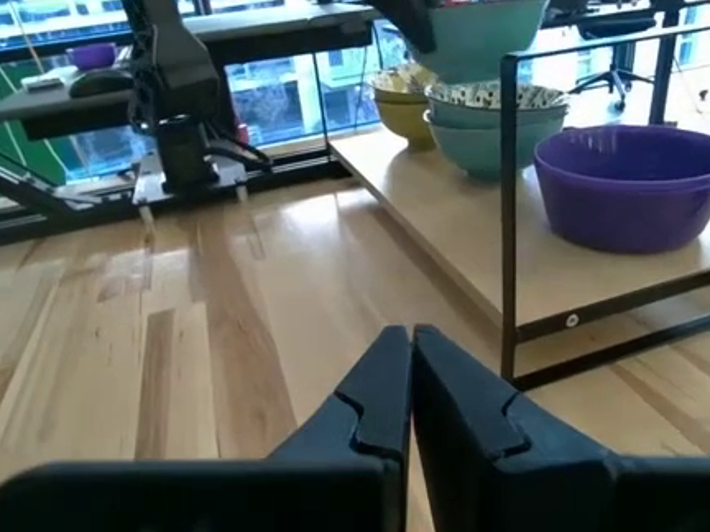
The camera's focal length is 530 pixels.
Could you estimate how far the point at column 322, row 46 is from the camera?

Roughly 40.6 inches

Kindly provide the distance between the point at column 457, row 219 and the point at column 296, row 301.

Roughly 5.3 inches

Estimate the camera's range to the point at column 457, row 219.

Roughly 15.5 inches

